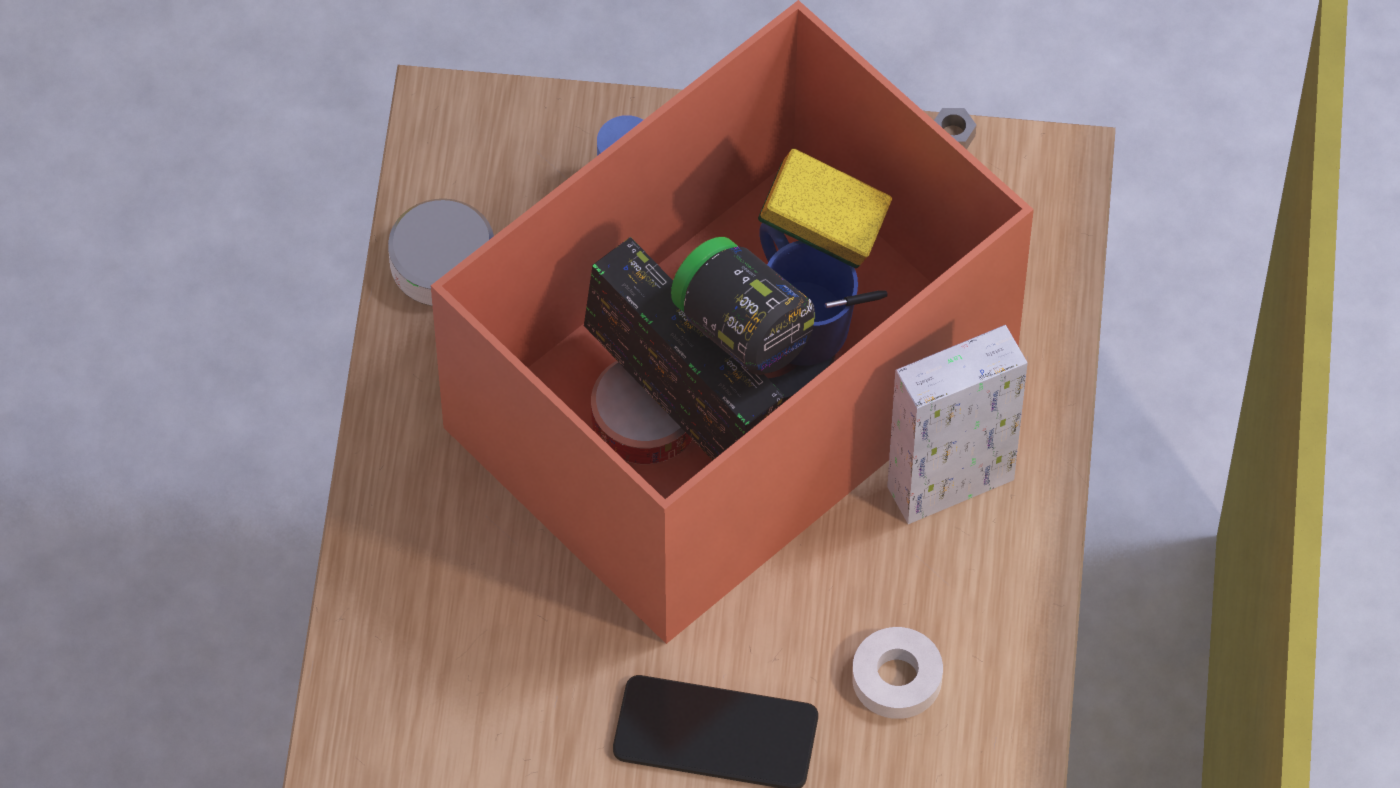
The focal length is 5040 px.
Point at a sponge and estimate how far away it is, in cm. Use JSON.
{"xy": [825, 208], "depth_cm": 390.6}
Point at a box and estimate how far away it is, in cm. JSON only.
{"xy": [673, 352], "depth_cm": 385.7}
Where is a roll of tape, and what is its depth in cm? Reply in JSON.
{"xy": [886, 693], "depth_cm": 384.6}
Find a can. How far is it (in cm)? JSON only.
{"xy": [433, 243], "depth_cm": 402.4}
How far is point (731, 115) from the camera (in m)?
3.96
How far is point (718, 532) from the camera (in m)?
3.81
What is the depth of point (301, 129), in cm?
495.5
